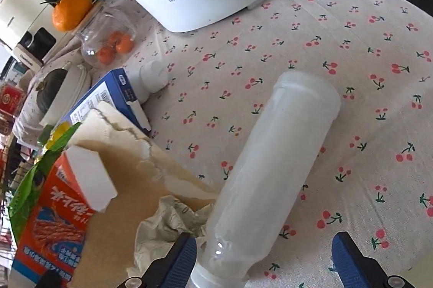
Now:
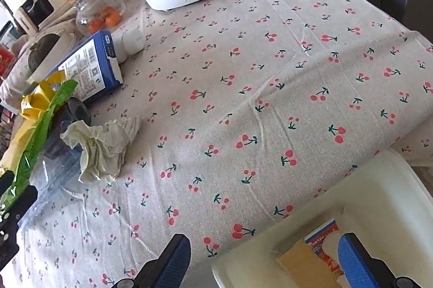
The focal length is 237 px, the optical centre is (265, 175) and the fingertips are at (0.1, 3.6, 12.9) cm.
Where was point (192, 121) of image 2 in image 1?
[254, 190]
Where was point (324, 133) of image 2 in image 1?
[416, 205]
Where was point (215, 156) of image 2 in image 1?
[293, 238]
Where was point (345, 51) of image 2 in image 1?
[427, 92]
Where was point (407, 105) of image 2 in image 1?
out of view
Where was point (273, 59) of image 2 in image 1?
[342, 102]
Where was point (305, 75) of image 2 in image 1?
[388, 128]
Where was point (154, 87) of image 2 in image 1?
[194, 137]
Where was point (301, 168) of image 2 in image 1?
[393, 251]
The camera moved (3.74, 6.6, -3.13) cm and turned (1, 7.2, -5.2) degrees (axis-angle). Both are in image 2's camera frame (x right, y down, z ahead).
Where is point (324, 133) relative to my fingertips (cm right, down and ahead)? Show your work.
Match in image 1: (416, 205)
Lens distortion: too large to triangulate
Depth ≈ 18.4 cm
Right of the camera ≈ 4.8 cm
Down from the camera ≈ -3.4 cm
Offset = (right, down, depth) - fingertips = (4.8, -3.4, 18.4) - (0.1, 3.6, 12.9) = (4.7, -7.0, 5.5) cm
Between the fingers? no
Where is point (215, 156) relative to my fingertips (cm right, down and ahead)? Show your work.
Match in image 1: (293, 238)
Lens distortion: small
With the camera's turn undone = (293, 238) rotated by (-1, -7.2, 5.2) degrees = (257, 243)
Disparity in y = 243 - 156 = 87 px
Pixels from centre = 243 - 175 = 68 px
Depth = (focal length * move down - pixels from centre * move ahead) / disparity = (237 * 6.6 - 68 * (-3.13)) / 87 = (1564.2 - (-212.84)) / 87 = 1777.04 / 87 = 20.4 cm
Right of the camera = (x - centre x) * depth / focal length = (215 - 265) * 20.4 / 237 = -4.3 cm
Down from the camera = (y - centre y) * depth / focal length = (156 - 175) * 20.4 / 237 = -1.6 cm
Offset = (right, down, depth) - fingertips = (-4.3, -1.6, 20.4) - (0.1, 3.6, 12.9) = (-4.4, -5.2, 7.5) cm
Between the fingers? no
